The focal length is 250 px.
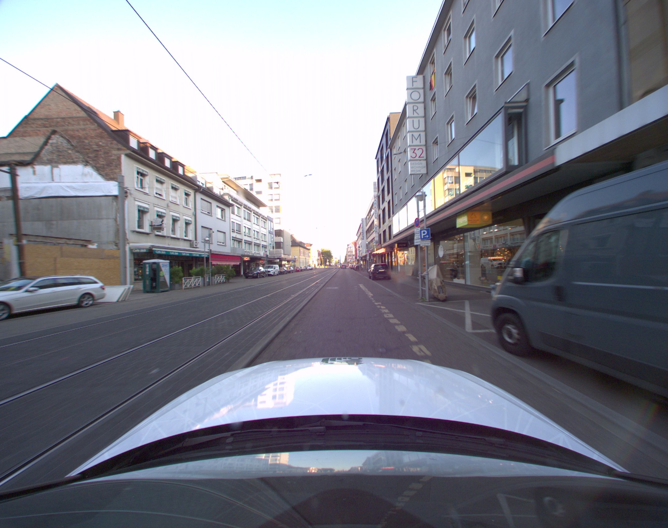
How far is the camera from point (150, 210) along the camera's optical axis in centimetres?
2125

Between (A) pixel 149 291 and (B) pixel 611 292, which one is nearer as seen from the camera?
(B) pixel 611 292

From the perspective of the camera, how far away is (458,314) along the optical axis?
7155 millimetres

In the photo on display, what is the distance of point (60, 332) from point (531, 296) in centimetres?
991

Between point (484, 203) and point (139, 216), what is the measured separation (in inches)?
983

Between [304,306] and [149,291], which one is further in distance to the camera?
[149,291]

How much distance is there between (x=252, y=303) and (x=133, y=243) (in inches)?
631

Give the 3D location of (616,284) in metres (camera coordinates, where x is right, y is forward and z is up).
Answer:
(2.78, 2.50, -0.22)

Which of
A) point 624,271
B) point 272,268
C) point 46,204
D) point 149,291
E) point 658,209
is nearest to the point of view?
point 658,209

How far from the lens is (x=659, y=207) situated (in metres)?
2.18

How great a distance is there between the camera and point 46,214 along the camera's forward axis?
18.5 meters

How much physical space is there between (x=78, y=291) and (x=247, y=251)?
32.9 meters

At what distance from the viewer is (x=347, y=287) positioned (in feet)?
55.7

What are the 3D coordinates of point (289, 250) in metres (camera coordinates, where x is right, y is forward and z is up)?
(-14.83, 74.99, 3.50)

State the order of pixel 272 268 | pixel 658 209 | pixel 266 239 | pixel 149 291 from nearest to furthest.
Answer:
pixel 658 209
pixel 149 291
pixel 272 268
pixel 266 239

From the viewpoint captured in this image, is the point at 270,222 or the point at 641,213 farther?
the point at 270,222

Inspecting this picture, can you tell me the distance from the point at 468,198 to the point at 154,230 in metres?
23.6

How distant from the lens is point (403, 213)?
2619cm

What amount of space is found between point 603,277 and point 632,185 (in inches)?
36.3

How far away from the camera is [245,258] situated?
40280 millimetres

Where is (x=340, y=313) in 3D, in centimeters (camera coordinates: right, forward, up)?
(6, 776, -156)

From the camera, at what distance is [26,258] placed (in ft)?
42.1

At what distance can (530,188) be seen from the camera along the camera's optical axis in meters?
7.33
